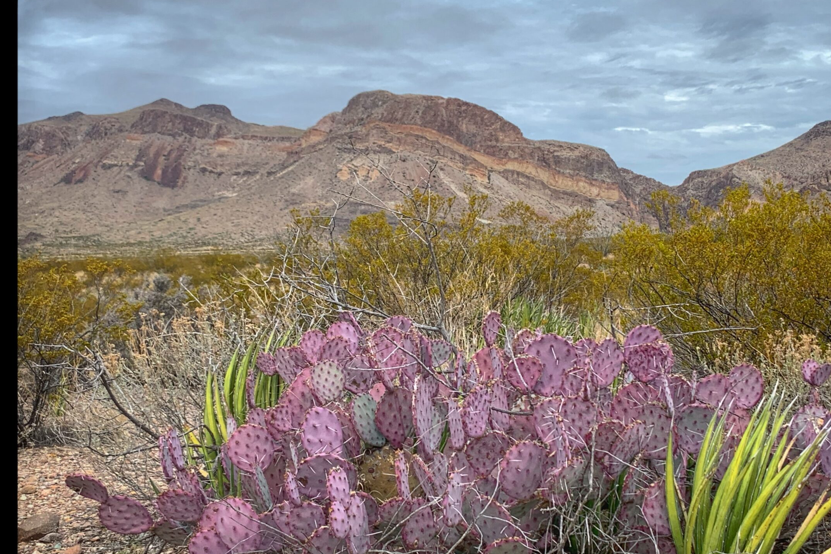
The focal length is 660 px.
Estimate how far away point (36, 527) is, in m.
2.873
